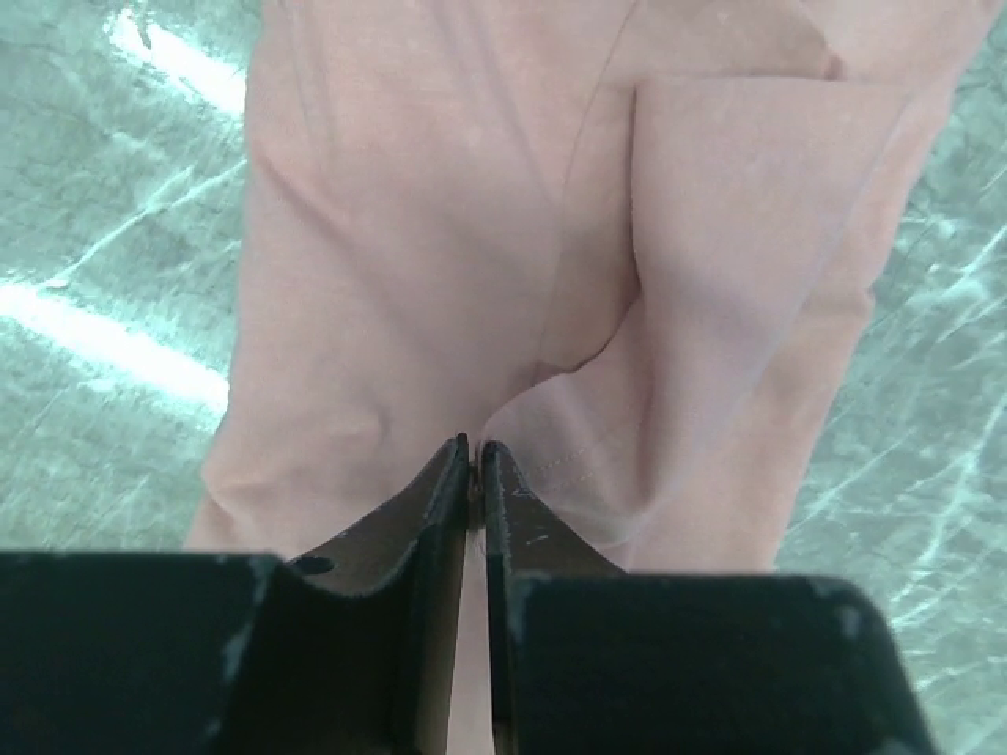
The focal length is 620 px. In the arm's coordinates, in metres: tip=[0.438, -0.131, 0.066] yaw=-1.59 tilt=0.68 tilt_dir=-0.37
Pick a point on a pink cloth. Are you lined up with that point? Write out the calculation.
Pink cloth: pixel (582, 232)
Spot straight below the gripper: (449, 412)
Gap right in the picture ~ 0.039 m
Gap up in the picture ~ 0.052 m
Picture right, in the arm's axes = (cos(yaw), sin(yaw)) = (cos(-1.59), sin(-1.59)) = (-0.019, -1.000)
Picture up, in the arm's axes = (-sin(yaw), cos(yaw)) = (1.000, -0.019)
Move = gap right * picture right + gap up * picture up = 0.039 * (-0.019, -1.000) + 0.052 * (1.000, -0.019) = (0.051, -0.040) m
New position = tip + move = (0.438, -0.131) + (0.051, -0.040) = (0.489, -0.171) m
Distance to move = sqrt(0.051**2 + (-0.040)**2) = 0.065 m
Lined up (within 0.02 m)? 0.065 >= 0.02, so no
